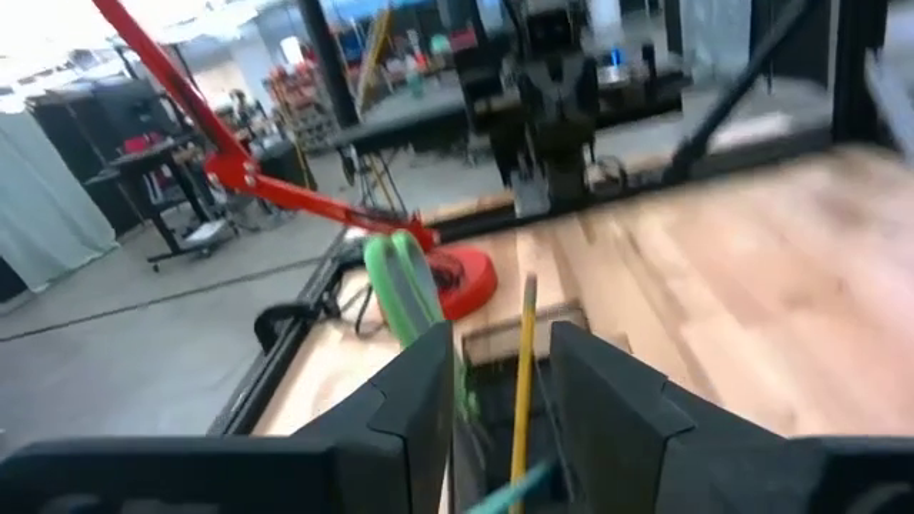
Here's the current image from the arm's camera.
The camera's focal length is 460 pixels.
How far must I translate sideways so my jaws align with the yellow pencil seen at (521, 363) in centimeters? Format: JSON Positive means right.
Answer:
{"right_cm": 2.5}
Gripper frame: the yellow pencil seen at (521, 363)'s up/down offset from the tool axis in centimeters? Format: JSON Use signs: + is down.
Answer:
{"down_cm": 9.3}
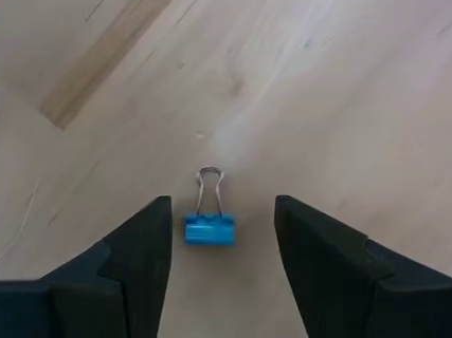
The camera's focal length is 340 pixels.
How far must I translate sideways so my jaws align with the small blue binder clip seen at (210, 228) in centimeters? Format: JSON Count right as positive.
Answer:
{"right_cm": -0.5}
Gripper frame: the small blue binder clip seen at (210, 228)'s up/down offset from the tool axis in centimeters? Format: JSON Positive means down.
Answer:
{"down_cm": 0.7}
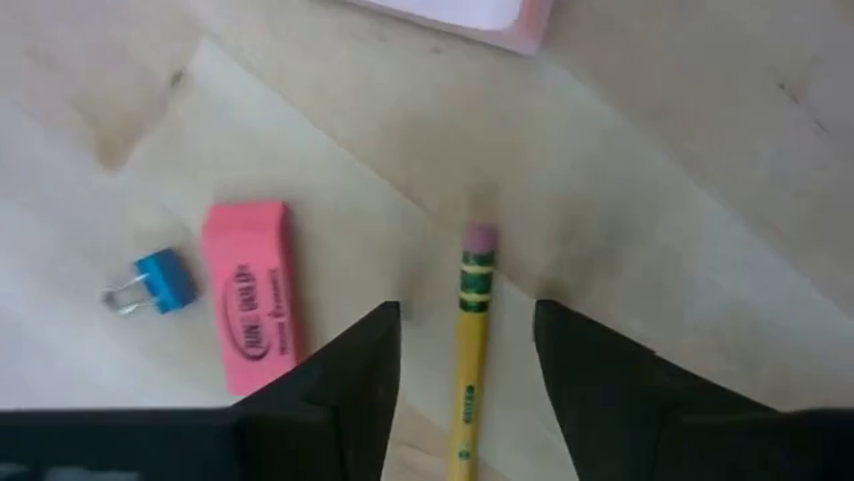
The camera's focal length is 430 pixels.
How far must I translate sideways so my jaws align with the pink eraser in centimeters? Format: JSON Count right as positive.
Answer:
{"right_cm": -5.5}
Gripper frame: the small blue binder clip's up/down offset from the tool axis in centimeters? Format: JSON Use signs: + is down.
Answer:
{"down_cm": -0.8}
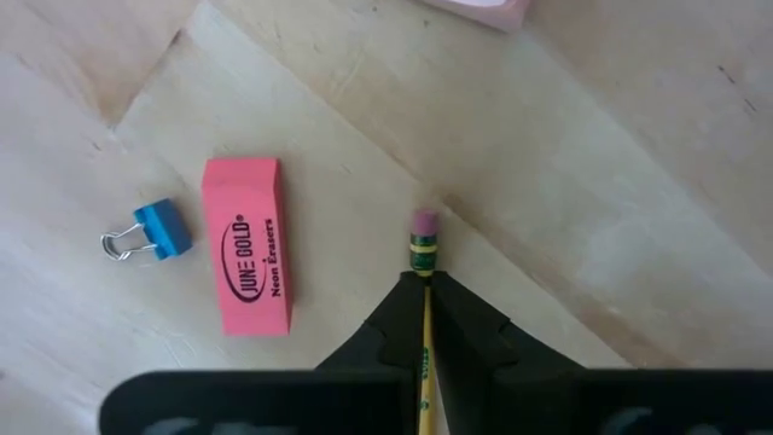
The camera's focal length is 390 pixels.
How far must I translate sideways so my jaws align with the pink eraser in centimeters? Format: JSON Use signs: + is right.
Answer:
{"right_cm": -4.8}
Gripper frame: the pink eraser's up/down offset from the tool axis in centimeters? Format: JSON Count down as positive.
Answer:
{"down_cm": -0.9}
